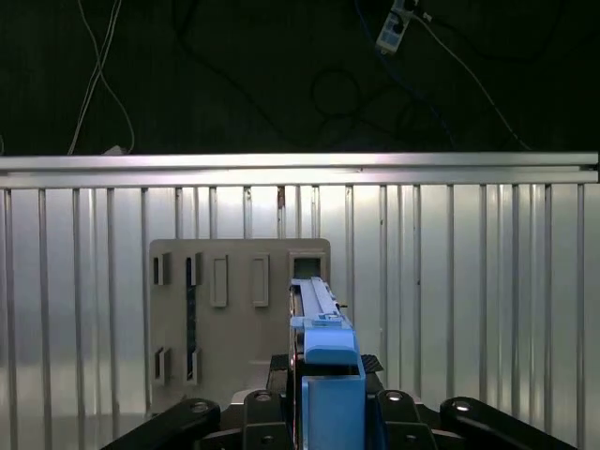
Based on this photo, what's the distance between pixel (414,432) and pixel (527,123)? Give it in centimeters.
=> Approx. 146.8 cm
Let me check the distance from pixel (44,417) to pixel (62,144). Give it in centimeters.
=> Approx. 108.0 cm
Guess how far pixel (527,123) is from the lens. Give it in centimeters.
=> Approx. 127.3 cm
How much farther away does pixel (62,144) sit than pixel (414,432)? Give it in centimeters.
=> Approx. 115.6 cm
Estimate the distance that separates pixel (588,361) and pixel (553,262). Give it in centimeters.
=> Approx. 12.6 cm
